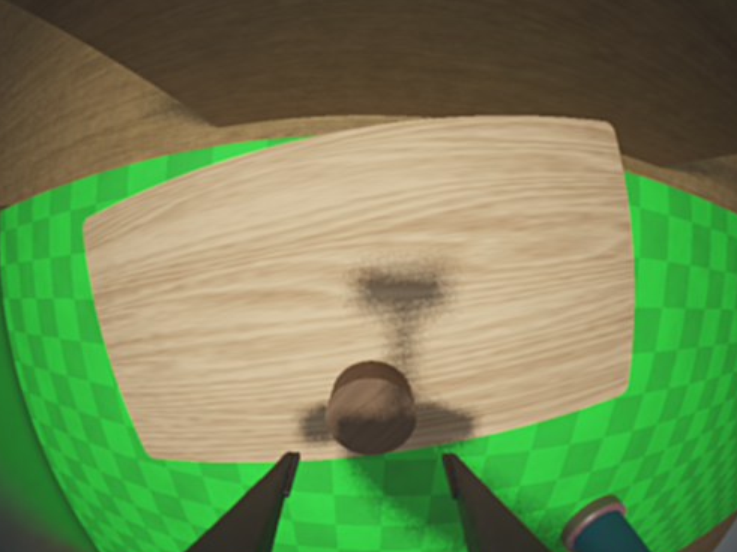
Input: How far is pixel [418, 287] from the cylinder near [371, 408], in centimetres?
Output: 8.8 cm
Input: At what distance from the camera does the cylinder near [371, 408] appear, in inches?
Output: 7.7 in
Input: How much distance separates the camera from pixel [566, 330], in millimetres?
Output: 222 mm
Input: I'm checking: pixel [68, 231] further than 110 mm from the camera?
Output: Yes
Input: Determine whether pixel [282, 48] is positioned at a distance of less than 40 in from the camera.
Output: Yes
